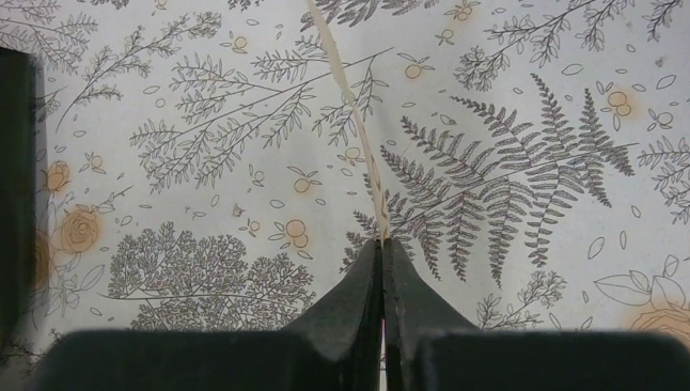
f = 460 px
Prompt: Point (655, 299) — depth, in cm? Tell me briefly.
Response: The range from the camera to point (655, 299) is 20.6 centimetres.

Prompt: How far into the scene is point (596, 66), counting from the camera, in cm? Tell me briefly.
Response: Point (596, 66) is at a depth of 22.5 centimetres.

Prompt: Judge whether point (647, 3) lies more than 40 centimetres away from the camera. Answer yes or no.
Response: No.

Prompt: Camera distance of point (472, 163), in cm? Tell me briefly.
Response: The range from the camera to point (472, 163) is 23.7 centimetres.

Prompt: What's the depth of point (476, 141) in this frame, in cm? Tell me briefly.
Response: By my estimate, point (476, 141) is 23.8 centimetres from the camera.

